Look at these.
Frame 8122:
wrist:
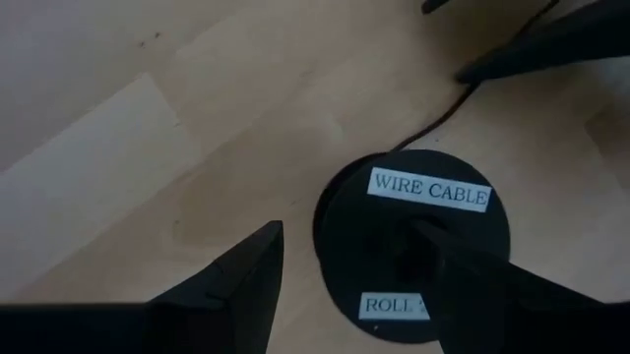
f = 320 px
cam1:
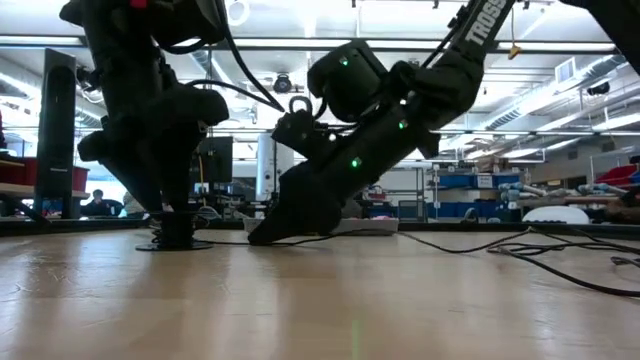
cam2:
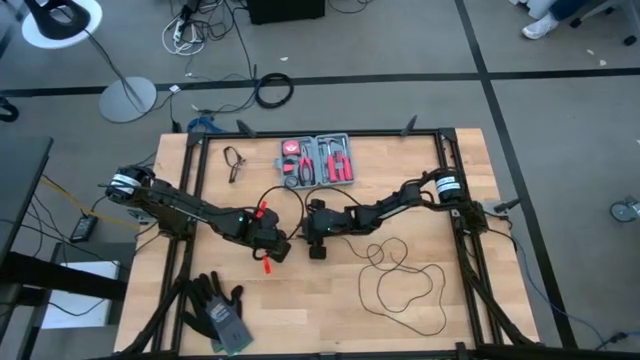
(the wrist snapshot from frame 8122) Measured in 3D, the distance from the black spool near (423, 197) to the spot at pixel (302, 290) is seven centimetres.
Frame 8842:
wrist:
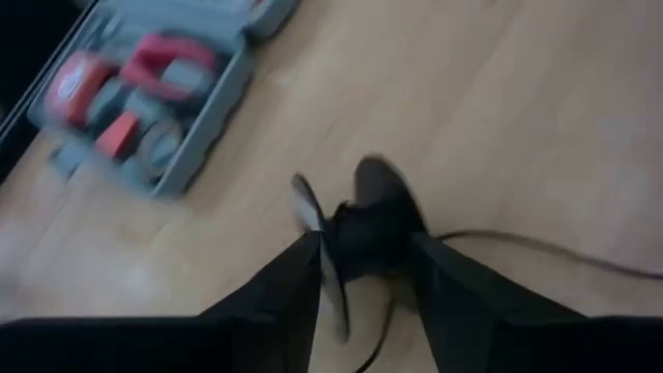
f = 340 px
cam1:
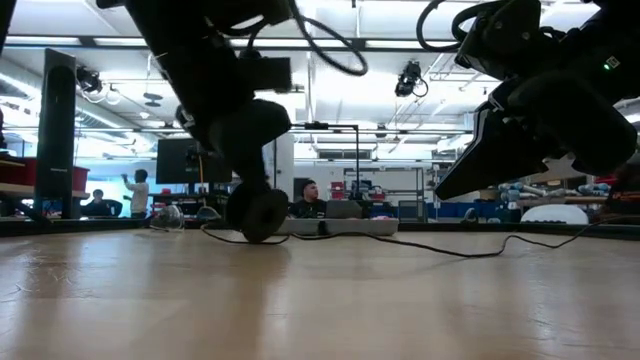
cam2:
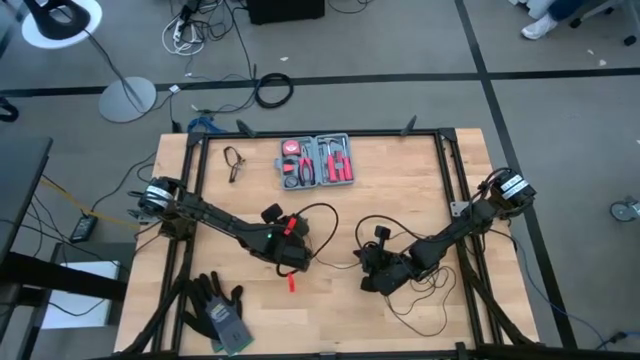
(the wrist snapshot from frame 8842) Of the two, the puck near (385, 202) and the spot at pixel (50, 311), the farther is the spot at pixel (50, 311).
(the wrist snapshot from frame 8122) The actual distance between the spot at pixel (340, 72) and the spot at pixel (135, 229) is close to eleven centimetres.
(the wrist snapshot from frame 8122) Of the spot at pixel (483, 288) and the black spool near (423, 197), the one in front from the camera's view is the spot at pixel (483, 288).
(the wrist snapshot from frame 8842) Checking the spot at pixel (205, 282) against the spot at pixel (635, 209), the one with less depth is the spot at pixel (635, 209).
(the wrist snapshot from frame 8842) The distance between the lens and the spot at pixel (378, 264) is thirteen centimetres.
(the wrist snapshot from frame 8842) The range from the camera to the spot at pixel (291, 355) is seven centimetres.
